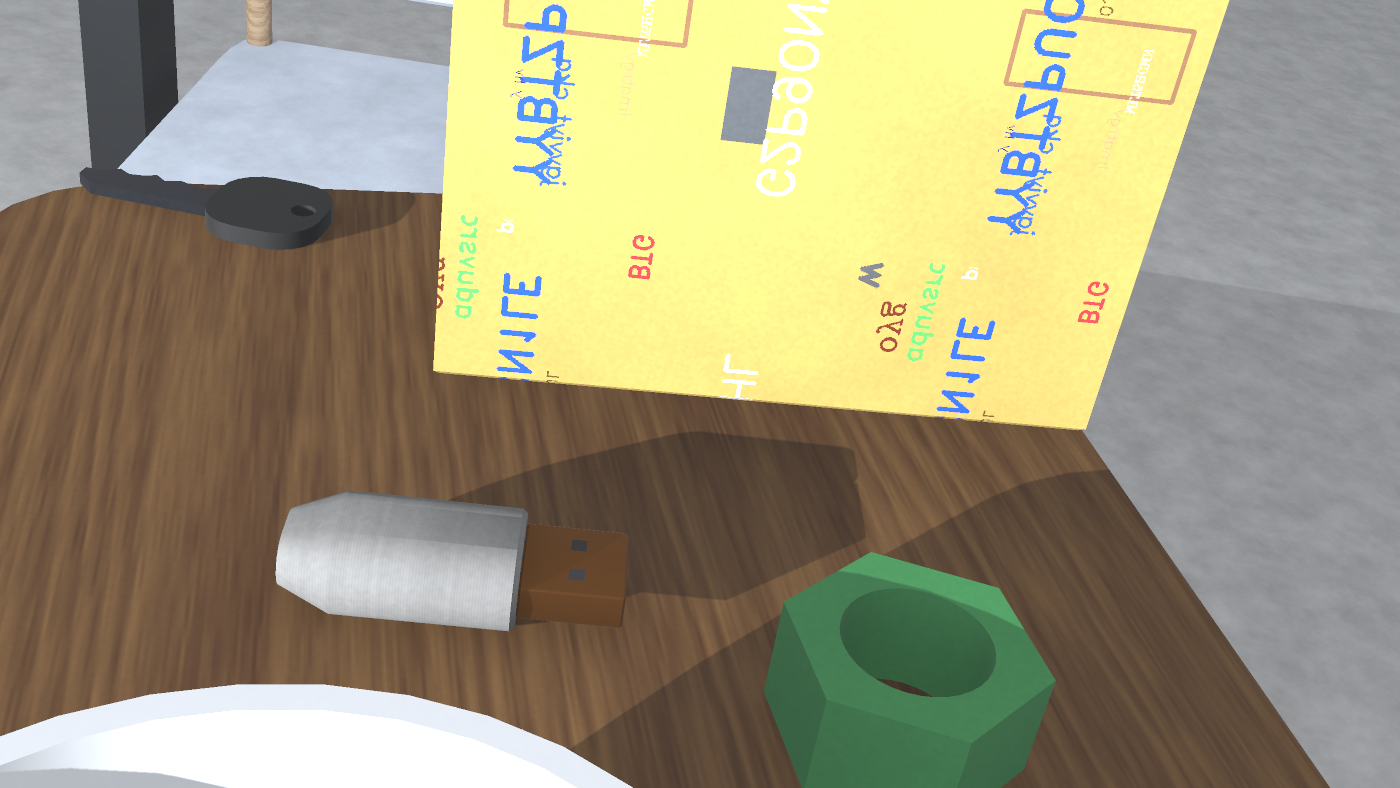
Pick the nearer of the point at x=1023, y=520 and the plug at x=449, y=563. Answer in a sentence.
Comparing the point at x=1023, y=520 and the plug at x=449, y=563, the smaller distance from the camera belongs to the plug at x=449, y=563.

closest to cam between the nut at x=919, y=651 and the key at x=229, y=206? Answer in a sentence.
Checking the nut at x=919, y=651 against the key at x=229, y=206, the one with less depth is the nut.

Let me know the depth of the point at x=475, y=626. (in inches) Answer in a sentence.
Measured from the camera, the point at x=475, y=626 is 6.7 inches away.

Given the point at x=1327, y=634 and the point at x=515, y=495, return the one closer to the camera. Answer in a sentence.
Between the point at x=1327, y=634 and the point at x=515, y=495, the one that comes first in depth is the point at x=515, y=495.

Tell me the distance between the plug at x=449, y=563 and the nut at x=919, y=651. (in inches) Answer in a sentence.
Taking depth into account, the plug at x=449, y=563 and the nut at x=919, y=651 are 2.1 inches apart.

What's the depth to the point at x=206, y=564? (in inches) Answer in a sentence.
From the lens, the point at x=206, y=564 is about 7.0 inches away.

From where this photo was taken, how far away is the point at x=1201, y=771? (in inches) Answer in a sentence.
From the lens, the point at x=1201, y=771 is about 6.7 inches away.

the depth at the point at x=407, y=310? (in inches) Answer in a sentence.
Relative to the camera, the point at x=407, y=310 sits at a depth of 9.1 inches.

